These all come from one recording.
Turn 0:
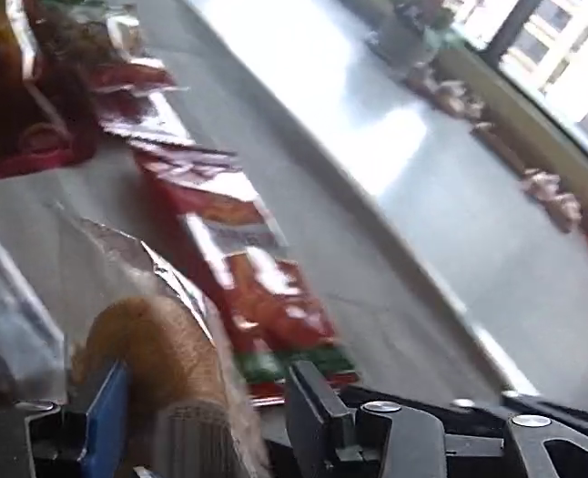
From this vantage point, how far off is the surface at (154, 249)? 28cm
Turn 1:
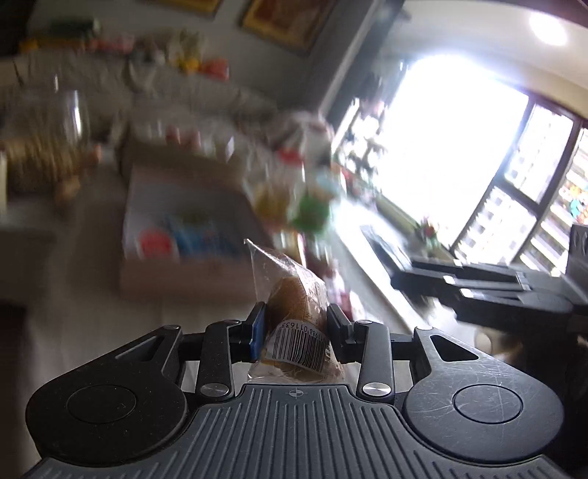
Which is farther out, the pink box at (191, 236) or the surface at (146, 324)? The pink box at (191, 236)
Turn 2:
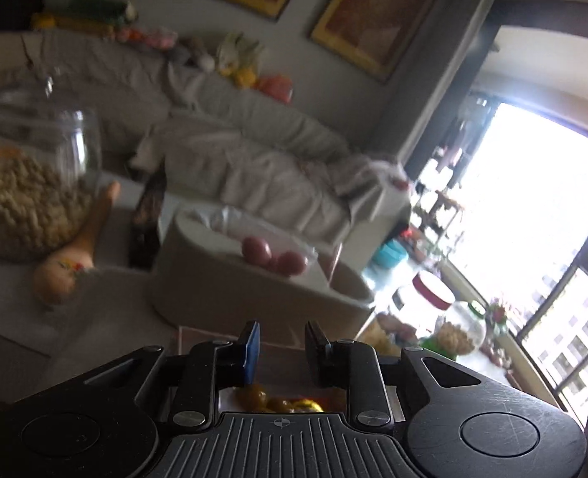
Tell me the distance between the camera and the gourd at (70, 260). 37cm
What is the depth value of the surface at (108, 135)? 113cm
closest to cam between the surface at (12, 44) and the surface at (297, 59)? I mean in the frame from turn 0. The surface at (12, 44)
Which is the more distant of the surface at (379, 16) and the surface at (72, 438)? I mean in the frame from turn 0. The surface at (379, 16)
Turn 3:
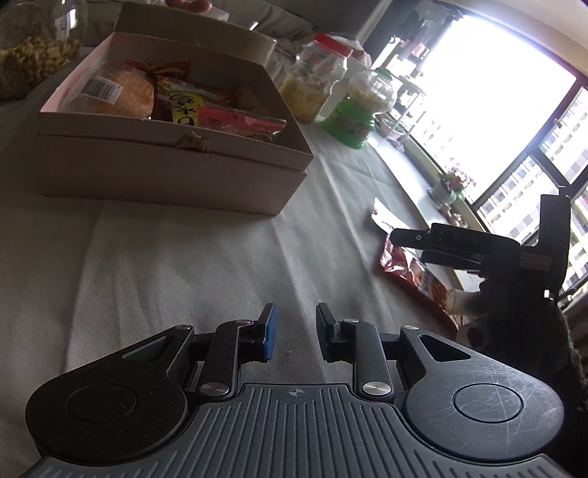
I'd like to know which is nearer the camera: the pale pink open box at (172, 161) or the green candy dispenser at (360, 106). The pale pink open box
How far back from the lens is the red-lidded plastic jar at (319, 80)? 38cm
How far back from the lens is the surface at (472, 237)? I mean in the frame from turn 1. 254cm
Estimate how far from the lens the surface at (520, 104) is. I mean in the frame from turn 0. 264cm
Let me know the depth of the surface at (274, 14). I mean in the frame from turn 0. 246cm
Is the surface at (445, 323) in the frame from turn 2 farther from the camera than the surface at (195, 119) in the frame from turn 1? No
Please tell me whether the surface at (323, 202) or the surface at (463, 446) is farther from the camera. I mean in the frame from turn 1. The surface at (323, 202)
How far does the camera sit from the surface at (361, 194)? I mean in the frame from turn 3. 36cm
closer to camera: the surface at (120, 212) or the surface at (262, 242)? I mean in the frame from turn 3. The surface at (120, 212)
